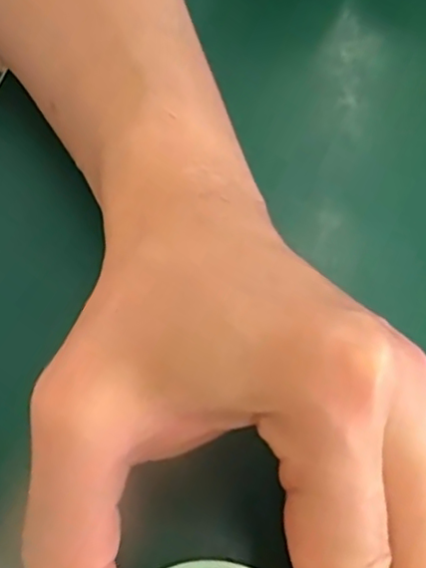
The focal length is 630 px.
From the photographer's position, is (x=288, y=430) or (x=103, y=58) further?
(x=103, y=58)

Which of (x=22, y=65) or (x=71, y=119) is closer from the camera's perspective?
(x=71, y=119)

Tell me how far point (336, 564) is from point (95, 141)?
14.6 centimetres

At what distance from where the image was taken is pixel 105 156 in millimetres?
203

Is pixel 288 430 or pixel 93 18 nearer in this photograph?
pixel 288 430

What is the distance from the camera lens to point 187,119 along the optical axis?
0.20m

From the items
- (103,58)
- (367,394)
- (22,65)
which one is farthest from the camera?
(22,65)

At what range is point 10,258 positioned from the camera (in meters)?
0.29

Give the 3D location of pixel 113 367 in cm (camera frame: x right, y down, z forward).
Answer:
(-2.4, 1.9, 14.8)

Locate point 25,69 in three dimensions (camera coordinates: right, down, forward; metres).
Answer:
(-0.079, -0.090, 0.254)

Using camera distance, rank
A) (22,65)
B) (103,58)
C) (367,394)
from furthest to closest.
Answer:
1. (22,65)
2. (103,58)
3. (367,394)

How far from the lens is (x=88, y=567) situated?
0.14 metres

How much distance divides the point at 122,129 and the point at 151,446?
0.326 feet

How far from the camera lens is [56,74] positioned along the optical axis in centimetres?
23.0

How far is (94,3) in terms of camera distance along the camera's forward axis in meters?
0.22

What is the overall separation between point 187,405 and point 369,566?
5.1 cm

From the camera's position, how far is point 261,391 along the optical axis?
137 mm

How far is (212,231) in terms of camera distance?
0.564ft

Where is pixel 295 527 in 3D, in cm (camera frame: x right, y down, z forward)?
(1.8, 5.3, 14.1)

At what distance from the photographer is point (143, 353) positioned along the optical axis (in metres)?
0.15

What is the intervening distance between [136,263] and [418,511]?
0.09m
